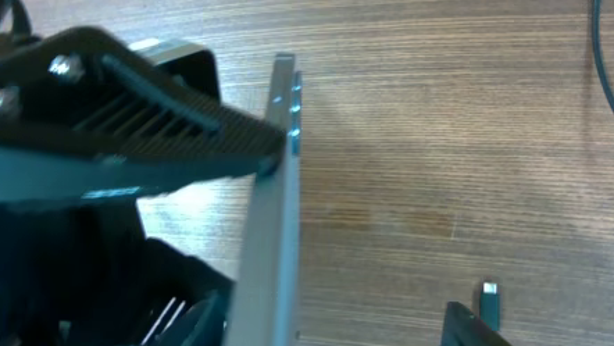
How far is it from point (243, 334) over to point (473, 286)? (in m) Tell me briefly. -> The Euclidean distance from point (243, 334) to point (473, 286) measures 0.252m.
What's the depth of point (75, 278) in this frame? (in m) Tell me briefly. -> The distance between the lens and point (75, 278) is 0.167m.
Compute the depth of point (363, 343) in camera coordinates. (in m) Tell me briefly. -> In camera coordinates, point (363, 343) has a depth of 0.307m.
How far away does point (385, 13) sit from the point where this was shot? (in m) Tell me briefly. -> Point (385, 13) is at a depth of 0.336m.
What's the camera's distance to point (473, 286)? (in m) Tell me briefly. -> The z-distance from the camera to point (473, 286) is 0.293m.
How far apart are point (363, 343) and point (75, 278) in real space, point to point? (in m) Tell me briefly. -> Point (363, 343) and point (75, 278) sit about 0.201m from each other.
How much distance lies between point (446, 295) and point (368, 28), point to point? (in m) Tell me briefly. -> The estimated distance from point (368, 28) to point (446, 295) is 0.201m.
